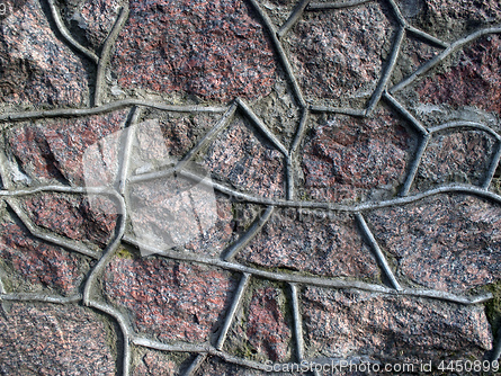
What's the range from the camera to the pink granite stone at 392,328? 102.0 cm.
What is the direct line distance between the point at 10,106 and the pink granite stone at 392,328? 81.2 cm.
Camera-to-point at 148,100 range? 100.0 cm.
Estimate how far from the lens the point at 83,262 is. 101.9 cm.
How far away does the point at 10,106 sit from the point where this was shot? 99.8 cm.
Tell me how far it is between the point at 148,100 and the point at 83,262. 32.2 cm.
The point at 320,164 closer than 250 cm to the lens? Yep.
